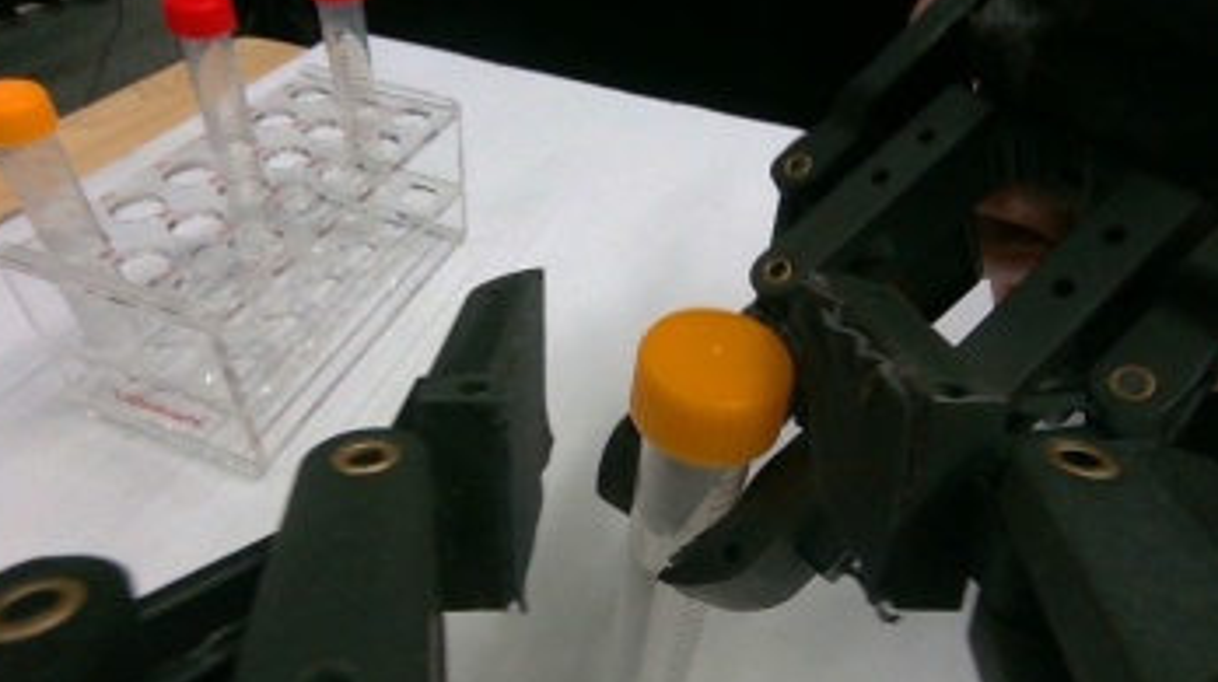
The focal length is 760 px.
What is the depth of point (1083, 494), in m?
0.062
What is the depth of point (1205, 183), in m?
0.108
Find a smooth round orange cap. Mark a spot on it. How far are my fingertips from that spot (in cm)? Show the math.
Where the fingertips would meet: at (670, 359), depth ≈ 11.4 cm
Smooth round orange cap: at (712, 386), depth ≈ 9.9 cm
Ahead = object depth − fingertip depth = 9.9 − 11.4 = -1.5 cm
Right of the fingertips ≈ 0.4 cm
Down from the fingertips ≈ 0.3 cm
Distance = √(ahead² + right² + down²) = √((-1.5)² + 0.4² + 0.3²) = 1.6 cm
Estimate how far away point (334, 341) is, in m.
0.311
